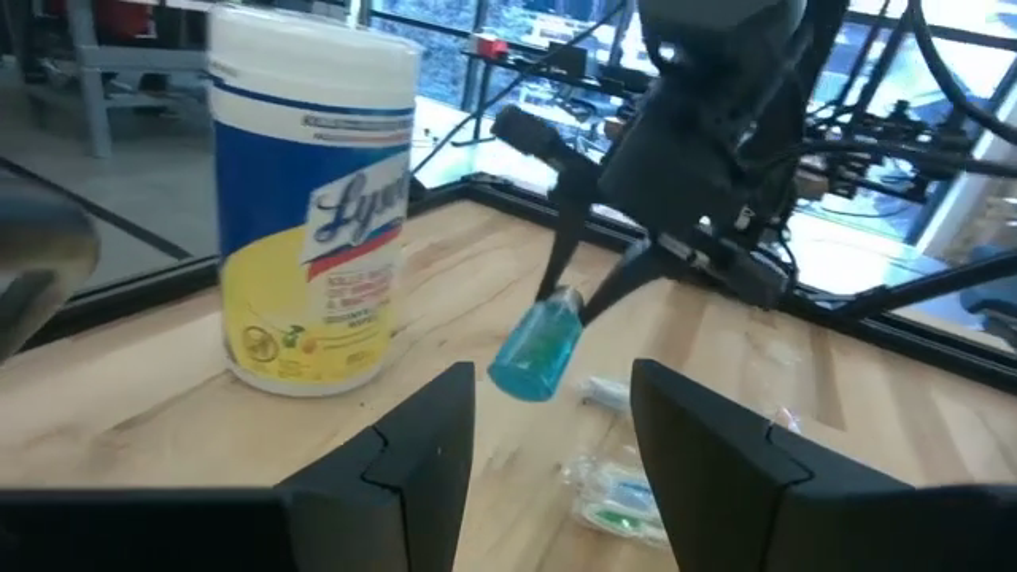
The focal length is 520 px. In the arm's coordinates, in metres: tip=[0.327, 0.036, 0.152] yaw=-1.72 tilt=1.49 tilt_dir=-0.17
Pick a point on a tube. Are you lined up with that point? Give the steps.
Tube: pixel (534, 348)
Going straight down, the gripper lands: below the picture
Gap right in the picture ≈ 0.018 m
Gap up in the picture ≈ 0.139 m
Picture right, in the arm's axes = (cos(yaw), sin(yaw)) = (cos(-1.72), sin(-1.72)) = (-0.149, -0.989)
Picture up, in the arm's axes = (-sin(yaw), cos(yaw)) = (0.989, -0.149)
Move = gap right * picture right + gap up * picture up = 0.018 * (-0.149, -0.989) + 0.139 * (0.989, -0.149) = (0.135, -0.039) m
Goal = tip + move = (0.327, 0.036) + (0.135, -0.039) = (0.462, -0.003) m
Length of the move = sqrt(0.135^2 + (-0.039)^2) = 0.141 m
Lined up (within 0.02 m)? 0.141 >= 0.02, so no
